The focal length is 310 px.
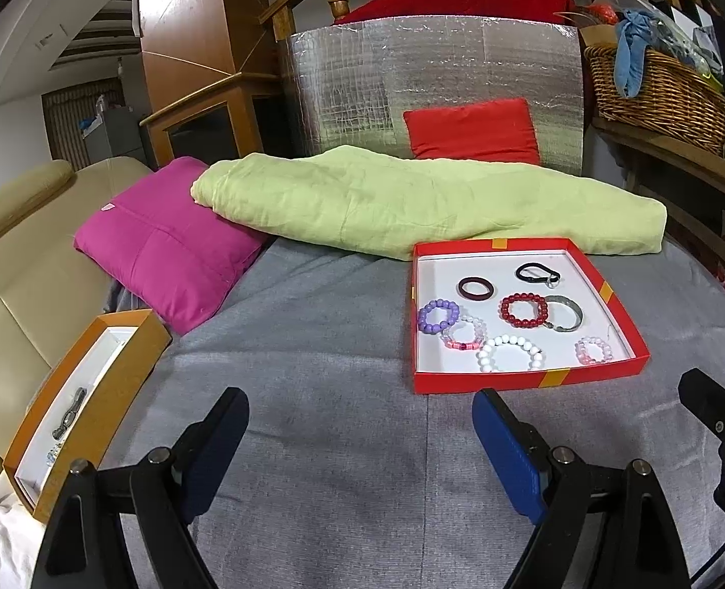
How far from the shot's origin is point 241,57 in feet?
2.316

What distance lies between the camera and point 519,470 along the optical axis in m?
0.071

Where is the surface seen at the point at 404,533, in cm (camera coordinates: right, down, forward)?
(3.2, 17.6, 17.9)

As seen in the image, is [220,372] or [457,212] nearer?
[220,372]

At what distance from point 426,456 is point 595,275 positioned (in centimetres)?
33.8

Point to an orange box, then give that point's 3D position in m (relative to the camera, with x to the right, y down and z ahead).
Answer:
[119, 390], at (-0.328, 0.125, 0.310)

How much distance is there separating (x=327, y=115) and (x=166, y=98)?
57.9cm

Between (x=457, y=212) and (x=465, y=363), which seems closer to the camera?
(x=465, y=363)

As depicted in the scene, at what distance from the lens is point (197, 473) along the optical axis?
2.61 inches

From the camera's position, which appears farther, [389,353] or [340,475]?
[389,353]

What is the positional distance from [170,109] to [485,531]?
1.227 m

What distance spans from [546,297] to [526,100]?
821 millimetres

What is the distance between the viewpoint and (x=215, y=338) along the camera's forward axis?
0.396 m

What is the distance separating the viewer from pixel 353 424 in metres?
0.269

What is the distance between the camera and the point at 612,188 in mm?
437

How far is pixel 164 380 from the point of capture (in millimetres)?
352

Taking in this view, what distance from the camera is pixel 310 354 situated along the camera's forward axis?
0.352 m

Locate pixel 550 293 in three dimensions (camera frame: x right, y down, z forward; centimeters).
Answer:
(25.3, -0.3, 36.3)
